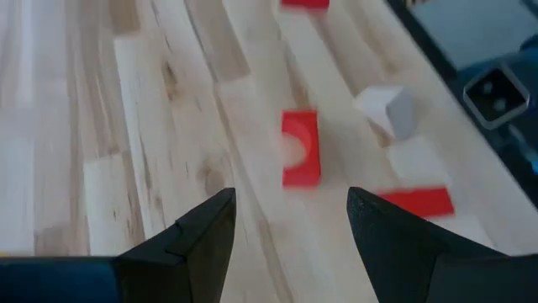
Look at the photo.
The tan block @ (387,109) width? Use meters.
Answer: 0.044
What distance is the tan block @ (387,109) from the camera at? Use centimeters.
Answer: 23.4
